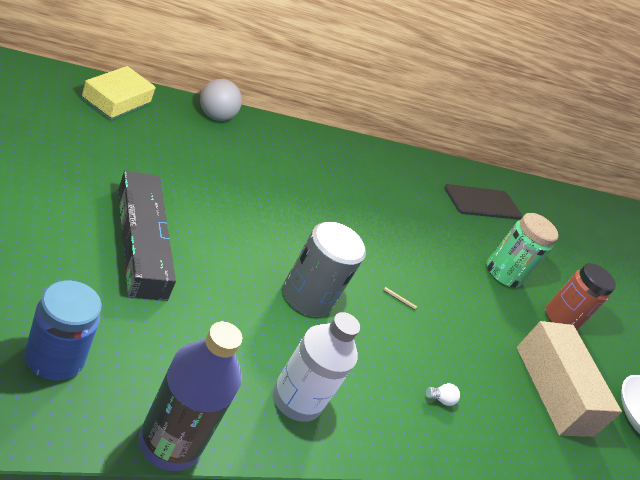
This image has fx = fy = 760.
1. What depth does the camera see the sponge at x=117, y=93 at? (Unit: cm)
111
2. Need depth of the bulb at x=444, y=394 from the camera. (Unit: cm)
96
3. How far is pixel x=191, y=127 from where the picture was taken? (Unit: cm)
119
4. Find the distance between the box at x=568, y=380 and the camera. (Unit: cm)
102
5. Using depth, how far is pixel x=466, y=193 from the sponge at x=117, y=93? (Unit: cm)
64
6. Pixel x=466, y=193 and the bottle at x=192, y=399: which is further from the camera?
pixel x=466, y=193
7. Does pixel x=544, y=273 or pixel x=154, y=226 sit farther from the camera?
pixel x=544, y=273
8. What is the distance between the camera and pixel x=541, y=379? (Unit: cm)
107
